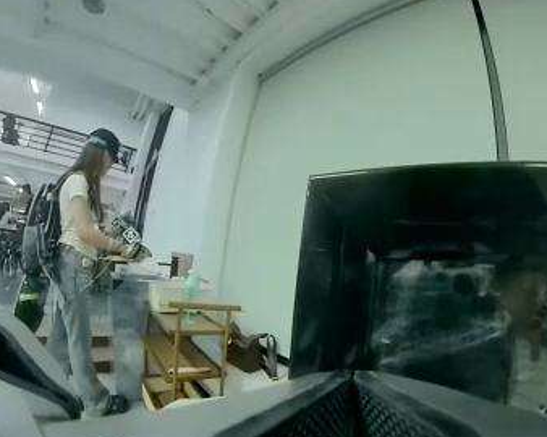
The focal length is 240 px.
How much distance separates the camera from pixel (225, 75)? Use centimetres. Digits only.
216.4
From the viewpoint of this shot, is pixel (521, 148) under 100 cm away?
Yes
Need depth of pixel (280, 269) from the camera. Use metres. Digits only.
1.339
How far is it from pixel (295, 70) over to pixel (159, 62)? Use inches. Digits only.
60.7
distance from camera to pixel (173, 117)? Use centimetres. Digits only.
340.5
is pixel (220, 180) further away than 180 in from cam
No
